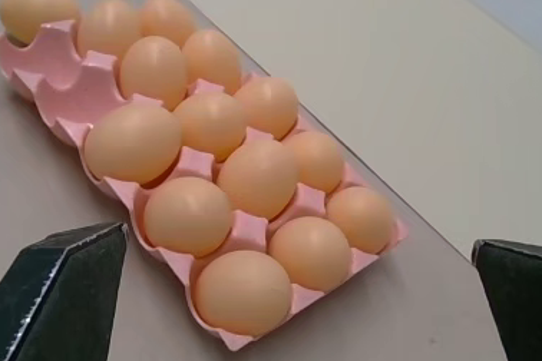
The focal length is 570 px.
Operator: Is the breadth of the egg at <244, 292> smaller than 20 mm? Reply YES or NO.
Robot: NO
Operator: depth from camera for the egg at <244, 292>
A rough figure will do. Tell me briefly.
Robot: About 241 mm from the camera.
